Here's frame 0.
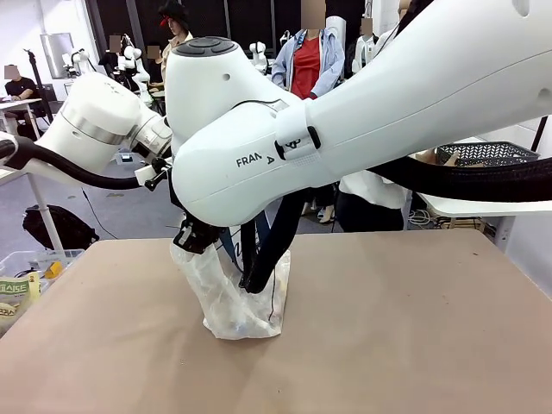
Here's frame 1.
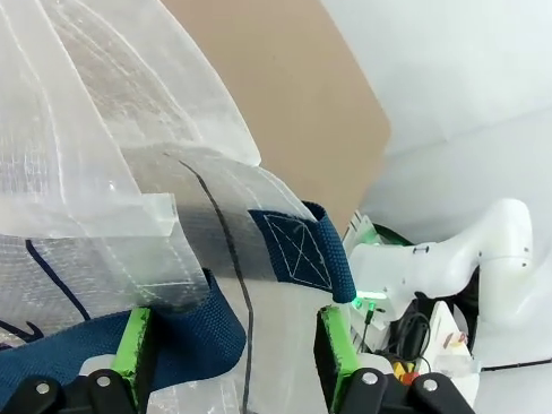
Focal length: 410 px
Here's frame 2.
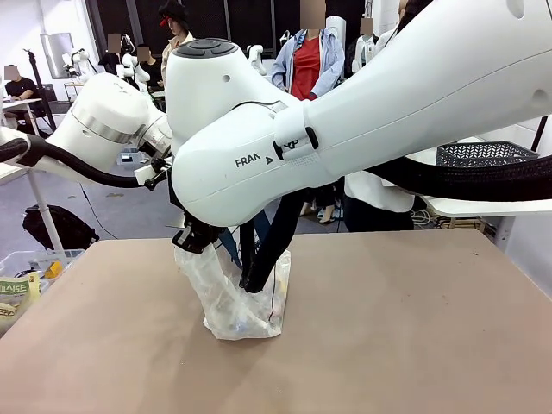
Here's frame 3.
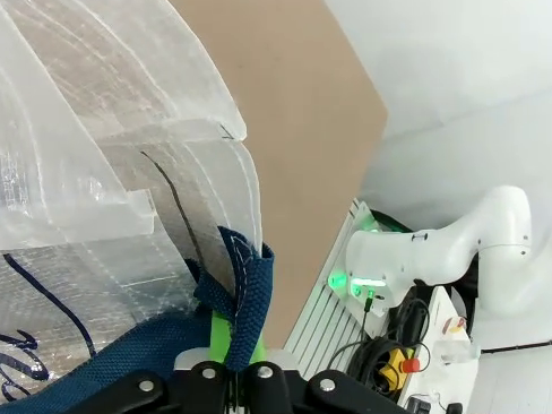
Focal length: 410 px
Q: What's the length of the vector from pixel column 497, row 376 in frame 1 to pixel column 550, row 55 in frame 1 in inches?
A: The segment joining pixel column 497, row 376 in frame 1 and pixel column 550, row 55 in frame 1 has a length of 48.5 in.
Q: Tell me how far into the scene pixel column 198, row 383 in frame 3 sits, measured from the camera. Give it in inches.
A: Looking through the camera, pixel column 198, row 383 in frame 3 is about 3.7 in away.
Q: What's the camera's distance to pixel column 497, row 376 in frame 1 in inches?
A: Pixel column 497, row 376 in frame 1 appears at a camera distance of 54.7 in.
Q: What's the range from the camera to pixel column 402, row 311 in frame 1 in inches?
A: The camera's distance to pixel column 402, row 311 in frame 1 comes out to 29.1 in.
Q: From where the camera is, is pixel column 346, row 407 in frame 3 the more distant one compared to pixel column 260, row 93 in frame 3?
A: nope
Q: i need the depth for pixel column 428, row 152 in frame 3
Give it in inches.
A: The estimated depth of pixel column 428, row 152 in frame 3 from the camera is 43.3 in.
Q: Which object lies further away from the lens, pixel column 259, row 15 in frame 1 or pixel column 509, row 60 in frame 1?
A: Comparing pixel column 509, row 60 in frame 1 and pixel column 259, row 15 in frame 1, the more distant object is pixel column 509, row 60 in frame 1.
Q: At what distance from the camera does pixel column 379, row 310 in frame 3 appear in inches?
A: From the lens, pixel column 379, row 310 in frame 3 is about 30.6 in away.
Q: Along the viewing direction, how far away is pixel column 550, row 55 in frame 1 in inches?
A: The distance from the camera to pixel column 550, row 55 in frame 1 is 29.0 in.
